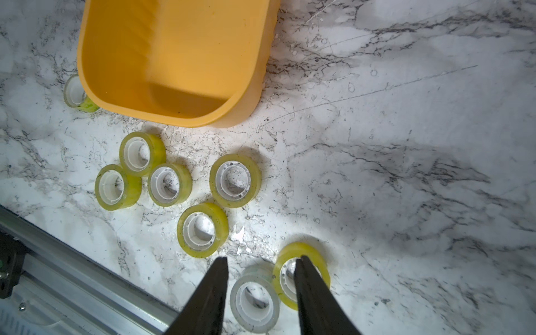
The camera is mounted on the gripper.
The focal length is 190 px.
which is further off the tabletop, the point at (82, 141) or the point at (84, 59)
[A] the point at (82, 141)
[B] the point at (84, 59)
B
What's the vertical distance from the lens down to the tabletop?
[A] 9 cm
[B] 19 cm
B
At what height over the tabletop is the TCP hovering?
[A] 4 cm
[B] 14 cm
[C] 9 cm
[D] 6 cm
C
